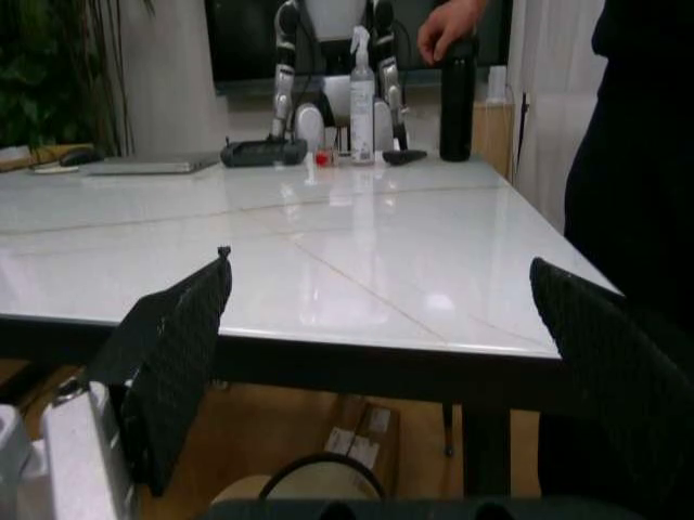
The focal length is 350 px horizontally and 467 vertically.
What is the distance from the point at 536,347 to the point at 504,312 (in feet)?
0.13

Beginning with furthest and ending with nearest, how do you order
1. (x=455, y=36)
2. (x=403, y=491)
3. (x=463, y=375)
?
(x=403, y=491), (x=455, y=36), (x=463, y=375)

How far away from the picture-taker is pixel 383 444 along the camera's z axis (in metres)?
0.99

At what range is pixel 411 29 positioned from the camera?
2.23 metres

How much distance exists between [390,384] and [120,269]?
1.024 feet

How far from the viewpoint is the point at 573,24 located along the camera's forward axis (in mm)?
1462

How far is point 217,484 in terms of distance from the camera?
1147mm

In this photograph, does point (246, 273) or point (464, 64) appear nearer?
point (246, 273)

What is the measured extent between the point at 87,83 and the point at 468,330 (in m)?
3.13

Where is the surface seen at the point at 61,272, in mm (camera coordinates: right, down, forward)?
(-314, 10, 390)

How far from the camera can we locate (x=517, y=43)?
6.884 ft

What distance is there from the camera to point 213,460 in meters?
1.23

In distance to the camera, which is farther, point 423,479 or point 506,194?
point 423,479

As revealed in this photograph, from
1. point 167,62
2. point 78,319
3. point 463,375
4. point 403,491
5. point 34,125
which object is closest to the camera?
point 463,375

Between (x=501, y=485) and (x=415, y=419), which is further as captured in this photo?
(x=415, y=419)

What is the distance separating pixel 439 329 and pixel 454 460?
1.06 m

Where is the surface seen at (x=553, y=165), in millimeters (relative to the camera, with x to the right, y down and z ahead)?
(972, -329, 1609)

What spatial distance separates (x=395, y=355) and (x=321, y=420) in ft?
3.90

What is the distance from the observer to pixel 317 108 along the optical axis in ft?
3.65

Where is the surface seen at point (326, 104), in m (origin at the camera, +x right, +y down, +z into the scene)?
(-0.050, -0.373, 1.123)

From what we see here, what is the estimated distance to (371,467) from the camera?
0.93 m

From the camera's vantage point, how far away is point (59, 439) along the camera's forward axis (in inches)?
2.38

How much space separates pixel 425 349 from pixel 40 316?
0.34m
